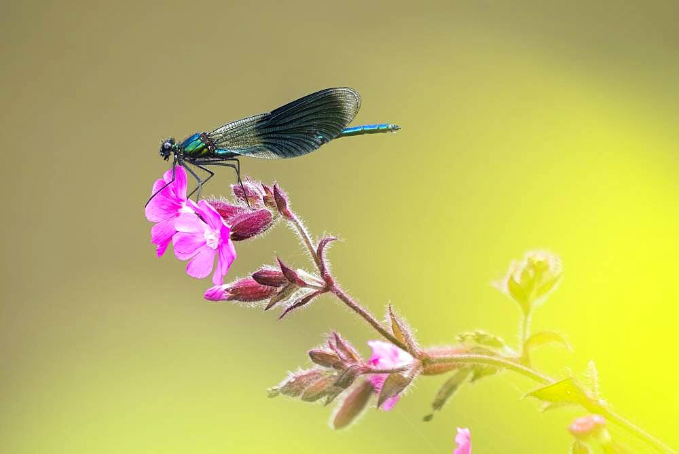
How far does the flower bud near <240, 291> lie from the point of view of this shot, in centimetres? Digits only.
19.8
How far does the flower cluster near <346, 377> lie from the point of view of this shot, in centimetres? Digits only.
19.5
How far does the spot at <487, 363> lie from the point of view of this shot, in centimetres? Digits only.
19.5
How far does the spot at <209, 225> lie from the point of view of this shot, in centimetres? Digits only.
20.1
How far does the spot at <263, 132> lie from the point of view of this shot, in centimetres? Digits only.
20.7
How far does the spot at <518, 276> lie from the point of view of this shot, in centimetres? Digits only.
21.7
